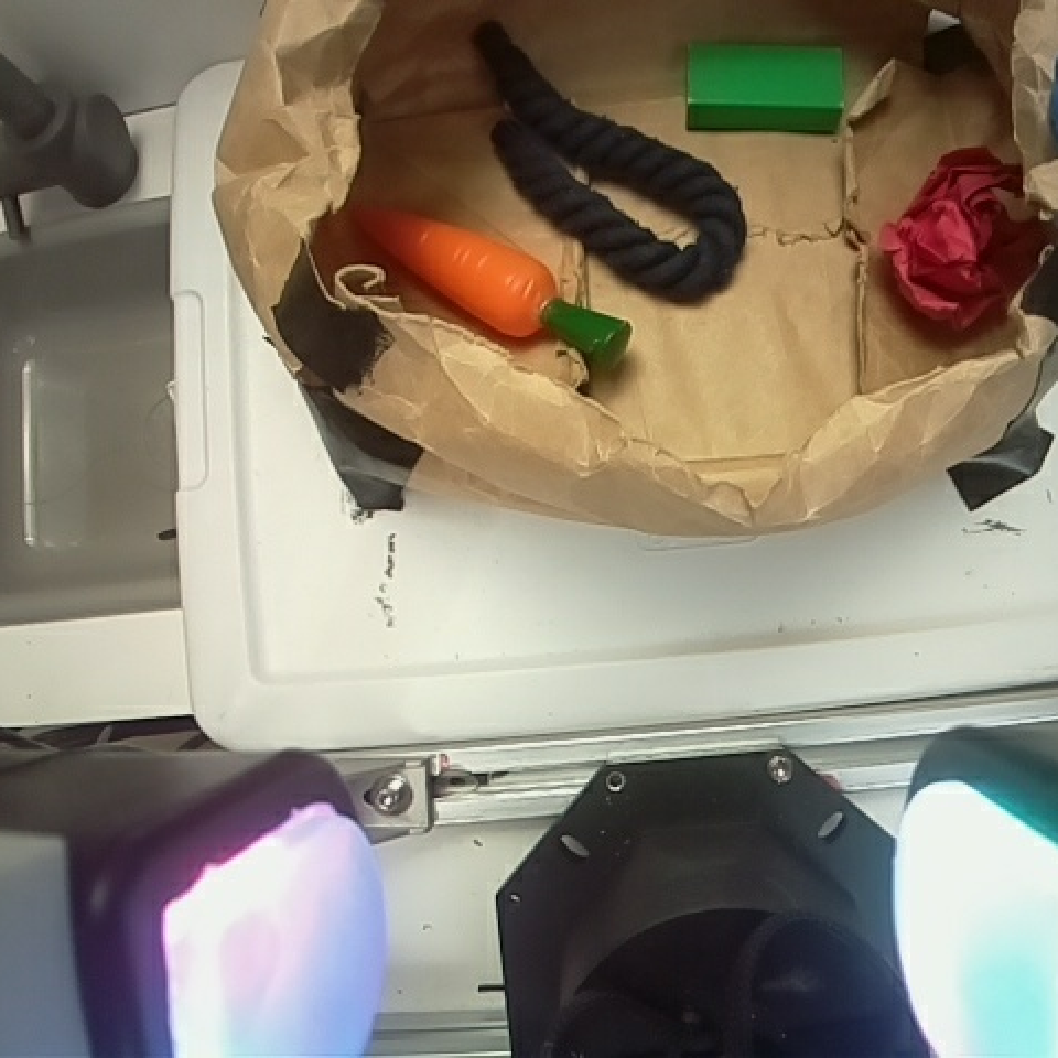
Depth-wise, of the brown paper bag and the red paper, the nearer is the red paper.
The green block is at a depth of 0.29 m.
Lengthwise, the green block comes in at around 0.06 m.
